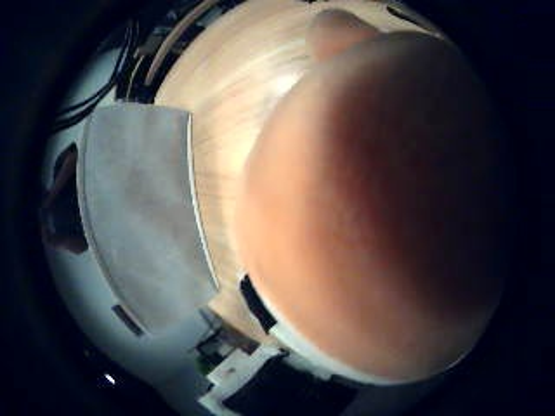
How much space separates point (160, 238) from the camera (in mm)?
129

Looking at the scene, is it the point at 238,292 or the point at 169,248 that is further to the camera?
the point at 238,292

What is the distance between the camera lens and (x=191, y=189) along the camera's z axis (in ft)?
0.55

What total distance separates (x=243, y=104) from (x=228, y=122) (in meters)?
0.02

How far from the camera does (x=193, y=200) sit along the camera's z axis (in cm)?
17.0

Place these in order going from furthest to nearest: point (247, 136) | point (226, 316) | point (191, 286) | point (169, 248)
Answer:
point (226, 316) → point (191, 286) → point (169, 248) → point (247, 136)

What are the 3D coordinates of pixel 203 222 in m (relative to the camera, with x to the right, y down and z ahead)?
(-0.107, 0.026, 0.179)

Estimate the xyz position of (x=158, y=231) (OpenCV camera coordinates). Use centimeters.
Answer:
(-14.6, 3.3, 12.7)

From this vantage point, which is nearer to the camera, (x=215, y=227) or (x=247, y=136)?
(x=247, y=136)

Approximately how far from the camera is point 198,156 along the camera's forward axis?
152 mm

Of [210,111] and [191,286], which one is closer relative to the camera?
[210,111]

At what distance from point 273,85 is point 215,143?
0.08 m

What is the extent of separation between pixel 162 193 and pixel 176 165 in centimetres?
4.1

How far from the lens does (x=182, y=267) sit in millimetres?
154

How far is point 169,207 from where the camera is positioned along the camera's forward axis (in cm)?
13.9

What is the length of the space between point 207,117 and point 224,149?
0.194 feet

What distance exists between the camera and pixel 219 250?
6.85 inches

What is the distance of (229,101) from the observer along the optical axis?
0.349 ft

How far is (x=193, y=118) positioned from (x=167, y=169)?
0.08 metres

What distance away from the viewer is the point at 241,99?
0.10 m

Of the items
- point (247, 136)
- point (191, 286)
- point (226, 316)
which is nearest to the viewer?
point (247, 136)

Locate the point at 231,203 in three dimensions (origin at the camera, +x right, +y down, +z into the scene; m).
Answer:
(-0.047, -0.001, 0.135)

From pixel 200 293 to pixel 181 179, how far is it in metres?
0.19
